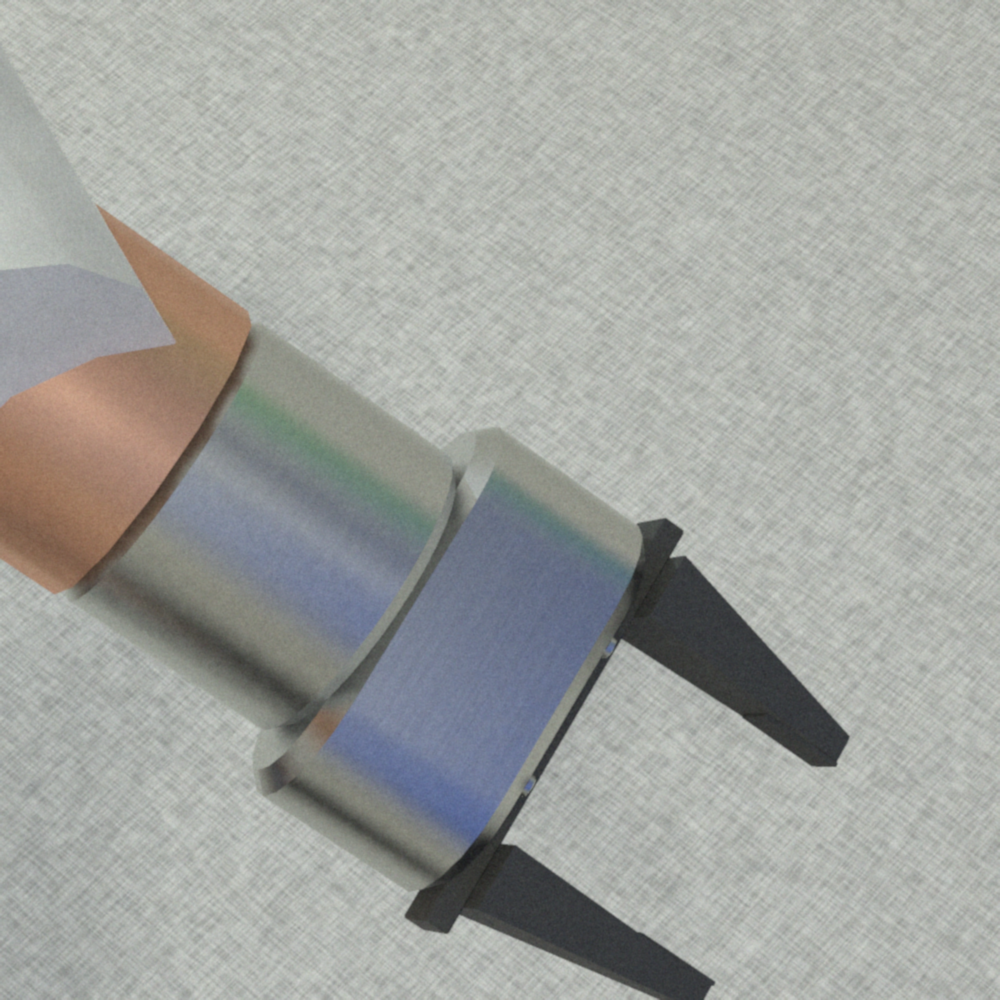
### Tell me how far into the scene point (385, 764) sits, measured from the camera.
About 593 mm.

### What is the distance between the camera and point (571, 930)?
About 615 mm.

### how far between point (113, 3) and point (571, 930)
About 1251 mm.

### From the camera, how far is point (354, 348)?
About 1636 mm.

### depth of point (452, 465)
About 608 mm.

### Which one is deeper in the image, point (388, 798) or point (758, 72)?
Point (758, 72).

### Estimate the camera's range to point (113, 3).
About 1777 mm.

